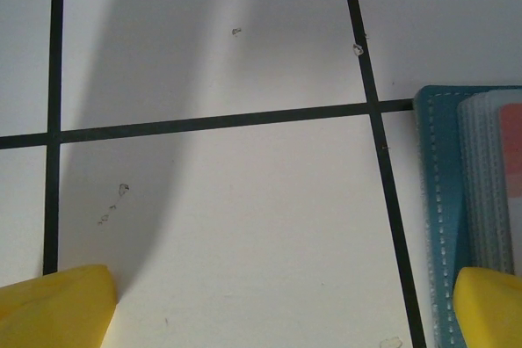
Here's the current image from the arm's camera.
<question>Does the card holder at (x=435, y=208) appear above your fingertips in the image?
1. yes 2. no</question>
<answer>1</answer>
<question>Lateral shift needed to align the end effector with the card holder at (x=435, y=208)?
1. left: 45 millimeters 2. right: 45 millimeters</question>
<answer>2</answer>
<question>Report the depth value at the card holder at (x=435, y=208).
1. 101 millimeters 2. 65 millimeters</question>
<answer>1</answer>
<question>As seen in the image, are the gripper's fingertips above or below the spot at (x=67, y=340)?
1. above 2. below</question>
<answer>1</answer>
